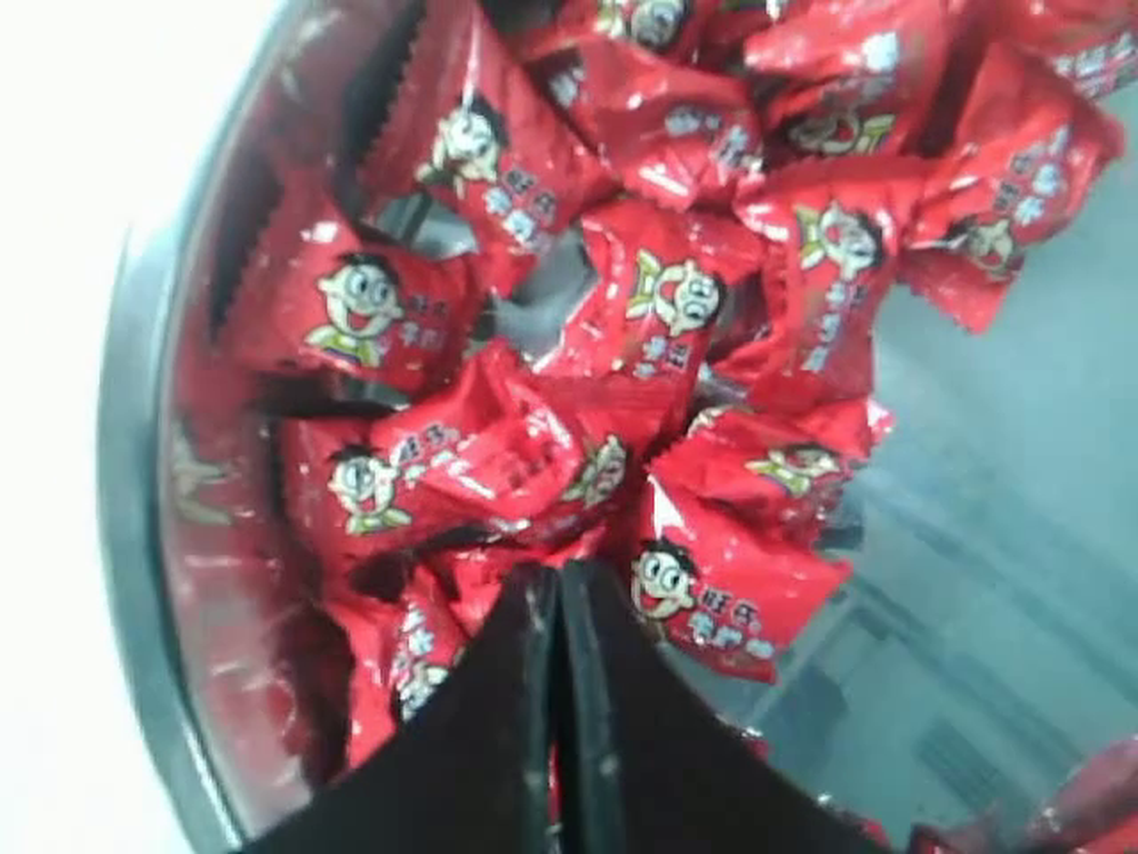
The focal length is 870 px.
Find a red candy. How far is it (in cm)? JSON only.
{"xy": [472, 134], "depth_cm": 12.5}
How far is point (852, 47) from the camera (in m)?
0.12
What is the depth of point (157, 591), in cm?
12.0
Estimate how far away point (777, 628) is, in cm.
13.7
